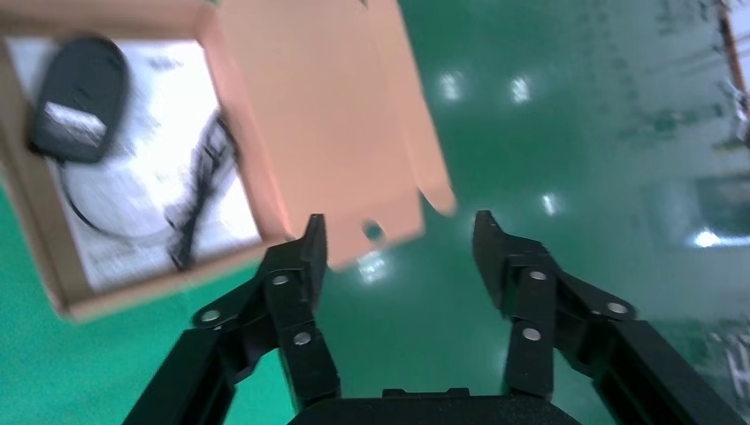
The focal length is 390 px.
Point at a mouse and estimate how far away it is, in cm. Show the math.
Pixel: (75, 88)
Opposite edges: (59, 162), (105, 38)
Apparent span = sqrt((105 - 59)^2 + (162 - 38)^2) = 132 px
True span: about 10.6 cm
Depth = focal length * true span / apparent span = 390 * 10.6 / 132 = 31.3 cm
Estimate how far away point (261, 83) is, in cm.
37.3
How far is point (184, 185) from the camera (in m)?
0.365
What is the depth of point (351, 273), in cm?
47.1
